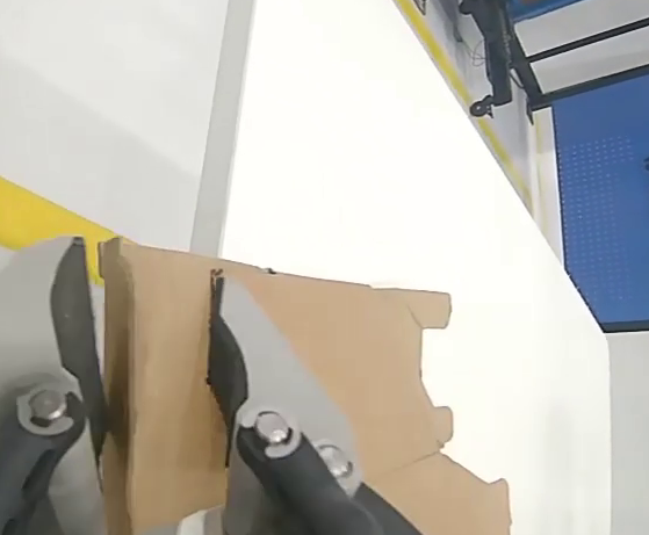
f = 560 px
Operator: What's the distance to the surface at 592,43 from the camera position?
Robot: That's 332.4cm.
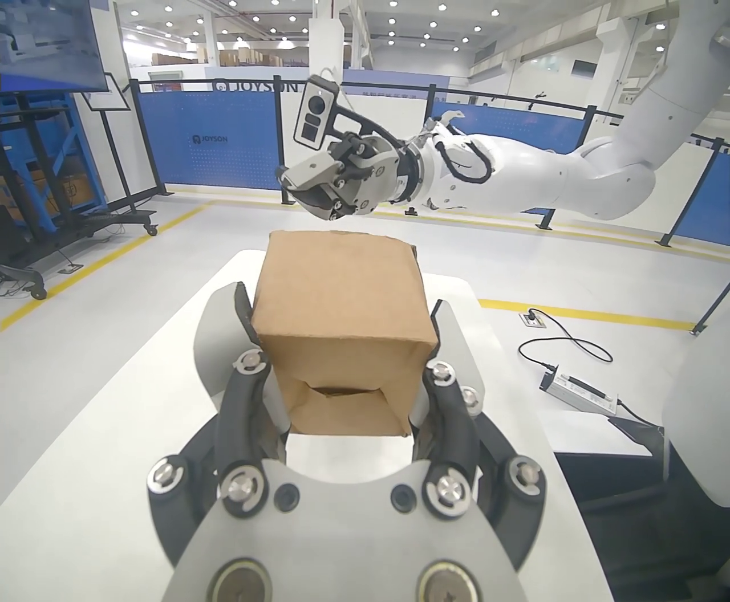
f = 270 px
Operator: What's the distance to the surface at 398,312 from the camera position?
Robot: That's 10.1cm.
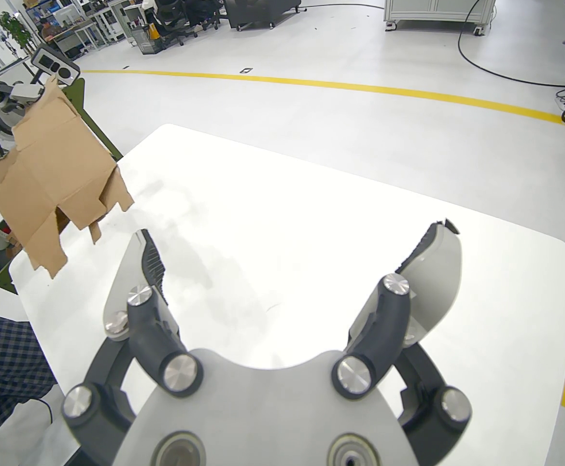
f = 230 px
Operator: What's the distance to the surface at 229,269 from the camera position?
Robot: That's 40.8cm.
